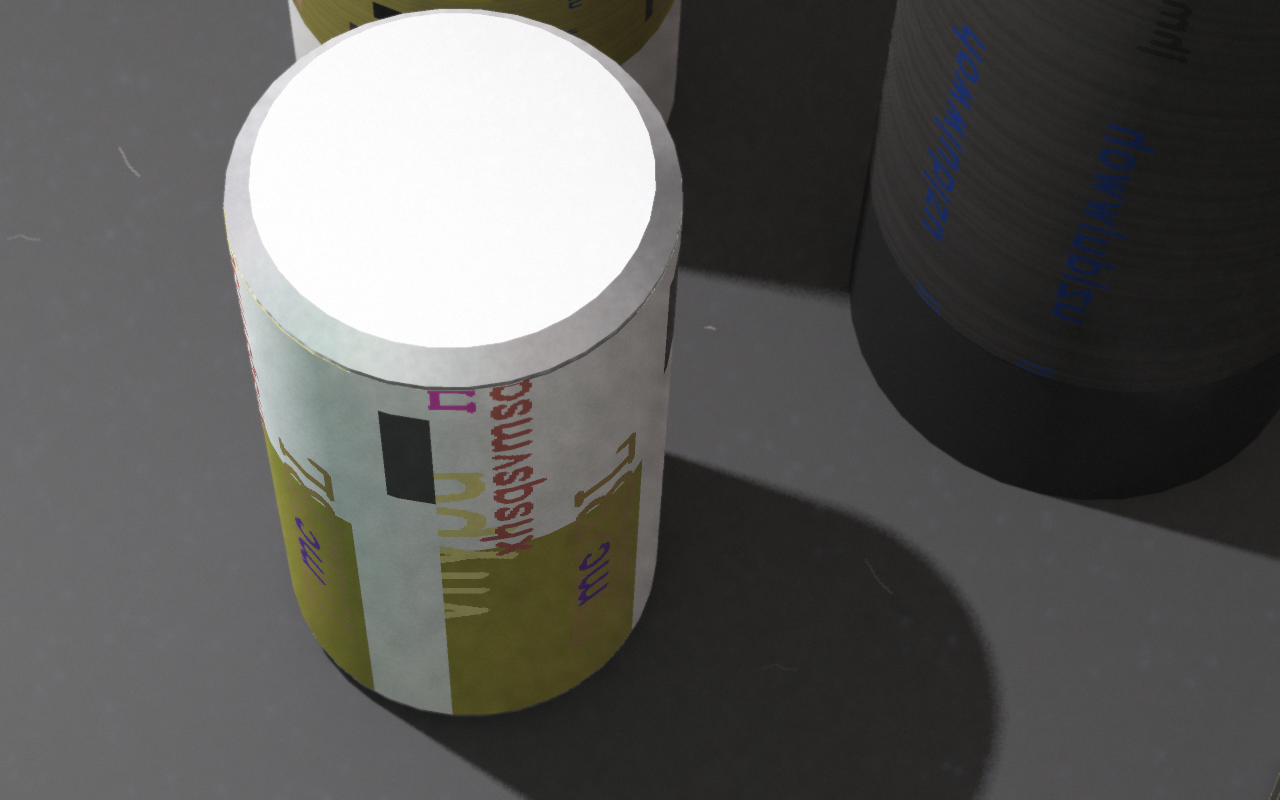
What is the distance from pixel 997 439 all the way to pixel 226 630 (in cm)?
14.3

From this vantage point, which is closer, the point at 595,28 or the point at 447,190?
the point at 447,190

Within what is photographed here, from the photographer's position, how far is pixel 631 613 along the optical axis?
0.47m

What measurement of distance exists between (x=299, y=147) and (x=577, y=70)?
0.139 ft

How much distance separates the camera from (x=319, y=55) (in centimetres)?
39.4

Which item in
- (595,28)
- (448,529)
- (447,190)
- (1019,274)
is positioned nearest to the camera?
(447,190)

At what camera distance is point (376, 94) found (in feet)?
1.28

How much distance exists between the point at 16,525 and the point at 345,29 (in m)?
0.11

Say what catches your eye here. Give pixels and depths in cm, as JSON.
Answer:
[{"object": "can", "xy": [461, 349], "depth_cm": 37.0}]

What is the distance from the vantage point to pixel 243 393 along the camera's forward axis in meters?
0.51

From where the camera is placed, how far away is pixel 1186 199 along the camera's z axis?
0.41 meters

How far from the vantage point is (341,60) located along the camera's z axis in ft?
1.29

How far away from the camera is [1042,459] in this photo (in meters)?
0.49

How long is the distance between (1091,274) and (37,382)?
20.0 centimetres

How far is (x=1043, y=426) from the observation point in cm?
47.9

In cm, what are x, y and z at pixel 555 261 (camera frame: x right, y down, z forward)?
(-1.2, -1.9, 37.7)

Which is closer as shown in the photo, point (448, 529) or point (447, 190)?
point (447, 190)

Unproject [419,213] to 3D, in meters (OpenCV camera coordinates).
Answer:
(-0.031, -0.026, 0.380)
